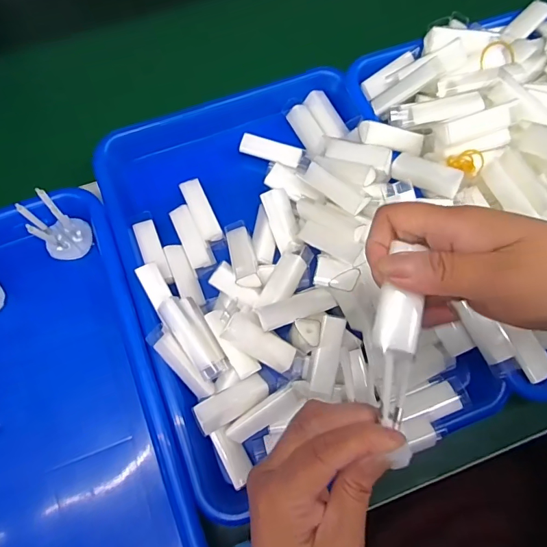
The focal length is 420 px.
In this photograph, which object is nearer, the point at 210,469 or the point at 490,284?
the point at 490,284

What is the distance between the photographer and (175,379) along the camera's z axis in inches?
12.30

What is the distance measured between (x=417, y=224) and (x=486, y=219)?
0.030 metres

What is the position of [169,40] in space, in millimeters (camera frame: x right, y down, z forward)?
(-176, -393, 707)

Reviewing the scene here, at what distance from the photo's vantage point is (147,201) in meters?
0.364

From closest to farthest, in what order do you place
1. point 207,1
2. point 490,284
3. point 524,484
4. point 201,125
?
point 490,284 < point 524,484 < point 201,125 < point 207,1

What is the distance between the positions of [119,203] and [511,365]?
337 millimetres

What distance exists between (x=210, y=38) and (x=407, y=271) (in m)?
0.686

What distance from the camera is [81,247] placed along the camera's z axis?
0.355 m

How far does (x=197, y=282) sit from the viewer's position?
0.352m

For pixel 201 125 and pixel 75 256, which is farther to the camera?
pixel 201 125

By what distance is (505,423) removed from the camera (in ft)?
1.098

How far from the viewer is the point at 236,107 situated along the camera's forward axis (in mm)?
405

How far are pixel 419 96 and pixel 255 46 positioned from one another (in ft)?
1.572

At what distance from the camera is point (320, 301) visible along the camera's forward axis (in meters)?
0.326

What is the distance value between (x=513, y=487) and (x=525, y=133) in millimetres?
277

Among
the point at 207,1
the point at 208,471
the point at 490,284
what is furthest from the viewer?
the point at 207,1

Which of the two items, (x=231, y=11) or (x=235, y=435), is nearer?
(x=235, y=435)

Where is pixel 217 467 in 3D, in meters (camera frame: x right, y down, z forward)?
(-0.040, 0.141, 0.303)

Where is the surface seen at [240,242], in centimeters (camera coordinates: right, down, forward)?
(-2.7, -2.5, 34.4)

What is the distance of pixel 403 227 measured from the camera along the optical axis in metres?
0.211

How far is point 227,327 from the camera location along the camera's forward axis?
0.308 meters

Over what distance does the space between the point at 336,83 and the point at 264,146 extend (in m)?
0.095
